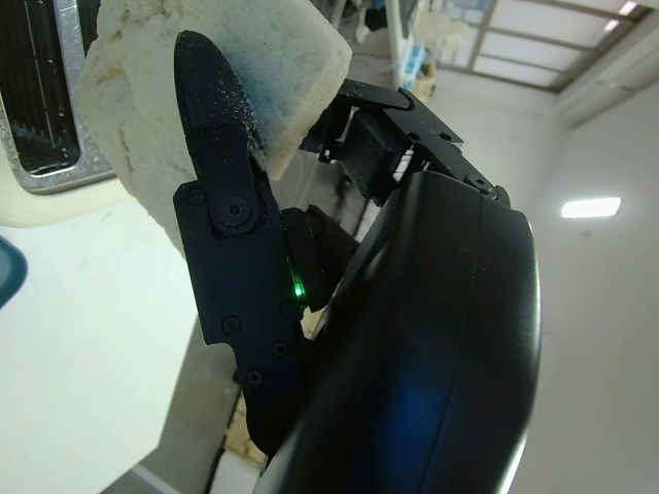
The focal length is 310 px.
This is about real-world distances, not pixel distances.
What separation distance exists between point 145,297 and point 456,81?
493.0 centimetres

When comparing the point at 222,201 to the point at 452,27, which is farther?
the point at 452,27

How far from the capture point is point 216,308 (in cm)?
7.1

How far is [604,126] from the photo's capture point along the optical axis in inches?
129.29

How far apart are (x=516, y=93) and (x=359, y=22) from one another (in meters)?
2.686

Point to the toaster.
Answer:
[40,93]

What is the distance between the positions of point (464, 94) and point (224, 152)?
5.027 m

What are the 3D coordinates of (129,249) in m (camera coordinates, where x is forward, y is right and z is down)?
(0.459, -0.281, 0.012)

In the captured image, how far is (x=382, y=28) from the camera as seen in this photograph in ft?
8.237

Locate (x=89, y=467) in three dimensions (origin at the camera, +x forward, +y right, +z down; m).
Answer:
(0.511, -0.390, 0.385)

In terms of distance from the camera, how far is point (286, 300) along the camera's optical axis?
7.2 centimetres

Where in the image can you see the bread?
(134, 124)

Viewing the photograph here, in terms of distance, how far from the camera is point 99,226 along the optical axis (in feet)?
1.314

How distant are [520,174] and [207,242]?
15.446ft

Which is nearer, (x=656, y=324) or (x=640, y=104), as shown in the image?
(x=656, y=324)

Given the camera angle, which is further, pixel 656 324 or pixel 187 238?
pixel 656 324

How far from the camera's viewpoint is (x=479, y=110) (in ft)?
13.561

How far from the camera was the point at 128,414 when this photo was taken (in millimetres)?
574

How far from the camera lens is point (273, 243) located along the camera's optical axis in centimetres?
7.4
